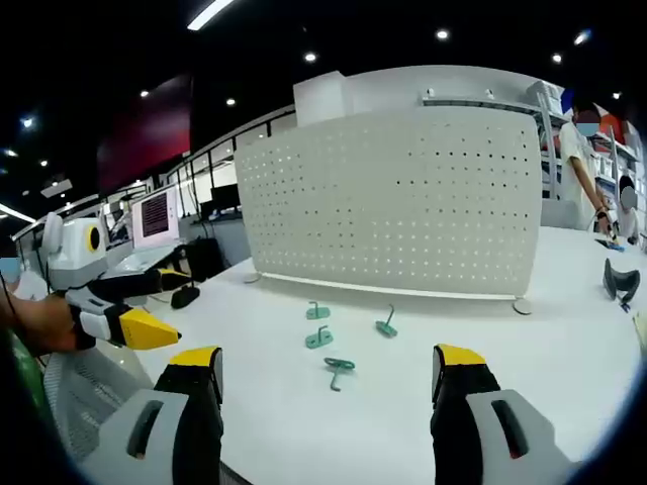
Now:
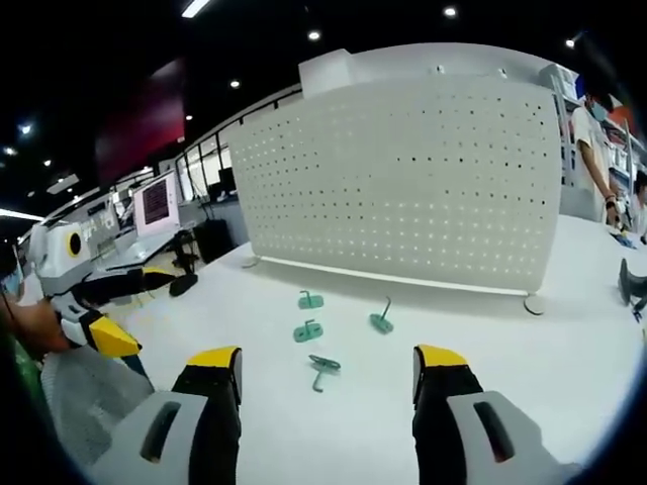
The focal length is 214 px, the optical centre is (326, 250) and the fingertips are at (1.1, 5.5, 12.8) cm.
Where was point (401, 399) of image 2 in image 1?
[412, 401]
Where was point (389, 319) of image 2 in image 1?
[392, 325]
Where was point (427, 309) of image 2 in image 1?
[425, 316]
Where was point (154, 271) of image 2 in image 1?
[171, 272]
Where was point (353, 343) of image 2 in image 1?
[362, 347]
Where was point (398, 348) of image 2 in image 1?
[404, 350]
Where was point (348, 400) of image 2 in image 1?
[364, 397]
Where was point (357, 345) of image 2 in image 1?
[366, 348]
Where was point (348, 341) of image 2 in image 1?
[357, 345]
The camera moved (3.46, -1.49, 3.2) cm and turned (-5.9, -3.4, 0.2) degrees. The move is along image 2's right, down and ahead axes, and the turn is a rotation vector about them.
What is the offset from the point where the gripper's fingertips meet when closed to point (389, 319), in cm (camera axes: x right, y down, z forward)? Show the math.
Match in image 1: (392, 325)
Lens distortion: too large to triangulate
Depth by eye ~ 31.5 cm
Right of the camera ~ 9.8 cm
Down from the camera ~ 11.0 cm
Offset = (right, down, depth) - fingertips = (9.8, 11.0, 31.5) - (1.1, 5.5, 12.8) = (8.7, 5.5, 18.7) cm
Between the fingers? no
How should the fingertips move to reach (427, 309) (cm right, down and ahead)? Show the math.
Match in image 1: (425, 316)
Lens distortion: too large to triangulate
Depth by eye ~ 31.5 cm
Right of the camera ~ 16.5 cm
Down from the camera ~ 9.8 cm
Offset = (right, down, depth) - fingertips = (16.5, 9.8, 31.5) - (1.1, 5.5, 12.8) = (15.4, 4.3, 18.7) cm
Between the fingers? no
